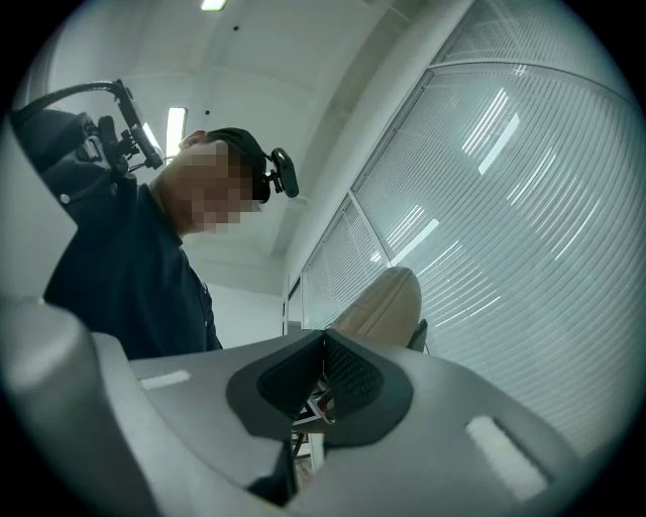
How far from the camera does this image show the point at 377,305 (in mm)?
127

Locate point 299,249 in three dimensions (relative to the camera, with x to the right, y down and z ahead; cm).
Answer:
(-34.6, -6.6, 207.2)

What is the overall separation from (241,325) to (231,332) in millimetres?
176

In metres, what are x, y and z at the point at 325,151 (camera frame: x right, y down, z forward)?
(0.014, -1.316, 1.734)

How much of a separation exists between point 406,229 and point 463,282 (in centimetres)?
32.0

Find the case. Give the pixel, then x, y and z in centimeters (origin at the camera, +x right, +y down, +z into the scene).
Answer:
(388,302), at (5.7, 4.3, 12.8)

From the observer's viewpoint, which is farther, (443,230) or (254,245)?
(254,245)

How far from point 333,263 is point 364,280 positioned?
41.5cm

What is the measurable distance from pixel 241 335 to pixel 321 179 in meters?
2.409

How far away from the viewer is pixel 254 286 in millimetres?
2397

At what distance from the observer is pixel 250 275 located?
2.497 meters

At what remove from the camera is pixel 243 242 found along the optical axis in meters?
2.612

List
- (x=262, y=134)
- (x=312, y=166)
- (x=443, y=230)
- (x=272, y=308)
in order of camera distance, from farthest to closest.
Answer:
1. (x=272, y=308)
2. (x=312, y=166)
3. (x=262, y=134)
4. (x=443, y=230)

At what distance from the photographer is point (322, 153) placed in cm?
175.0

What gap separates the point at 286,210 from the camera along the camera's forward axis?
2.257m

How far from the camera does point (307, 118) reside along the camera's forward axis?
137.6 centimetres

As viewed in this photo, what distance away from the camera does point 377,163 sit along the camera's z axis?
91.2 cm

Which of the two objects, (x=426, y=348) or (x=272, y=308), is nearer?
(x=426, y=348)
